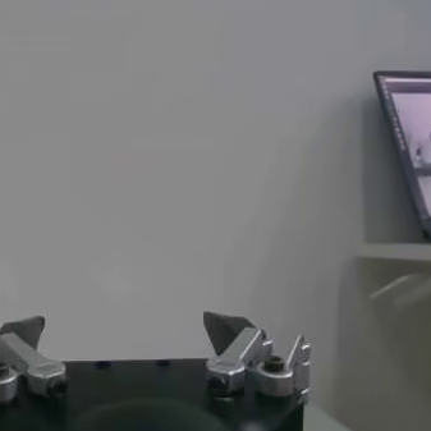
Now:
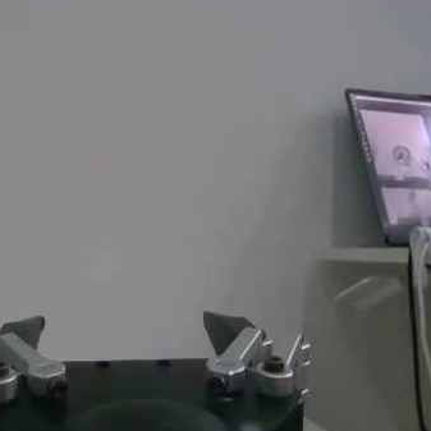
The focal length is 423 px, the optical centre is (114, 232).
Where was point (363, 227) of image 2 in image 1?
[400, 220]
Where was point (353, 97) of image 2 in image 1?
[383, 80]
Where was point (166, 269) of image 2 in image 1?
[190, 274]
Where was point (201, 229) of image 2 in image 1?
[224, 231]
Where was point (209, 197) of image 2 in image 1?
[231, 197]
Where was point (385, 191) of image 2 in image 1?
[423, 180]
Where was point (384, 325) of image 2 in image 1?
[427, 322]
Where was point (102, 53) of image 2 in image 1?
[112, 55]
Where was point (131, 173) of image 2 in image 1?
[147, 177]
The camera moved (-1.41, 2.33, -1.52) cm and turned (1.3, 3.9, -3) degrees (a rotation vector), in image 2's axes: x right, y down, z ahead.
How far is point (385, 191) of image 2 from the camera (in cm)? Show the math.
In image 1: (423, 180)
Lens distortion: small
With the camera's turn undone = (423, 180) rotated by (-1.3, -3.9, 3) degrees = (382, 207)
Disparity in y = 207 - 191 = 16 px
Pixels from centre = 207 - 232 = -25 px
Depth = (focal length * move down - pixels from centre * move ahead) / disparity = (423 * 2.33 - (-25) * (-1.52)) / 16 = (985.59 - 38) / 16 = 947.59 / 16 = 59.2 cm
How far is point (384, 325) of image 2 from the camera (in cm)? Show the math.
In image 1: (427, 322)
Lens distortion: too large to triangulate
Estimated depth: about 64.7 cm
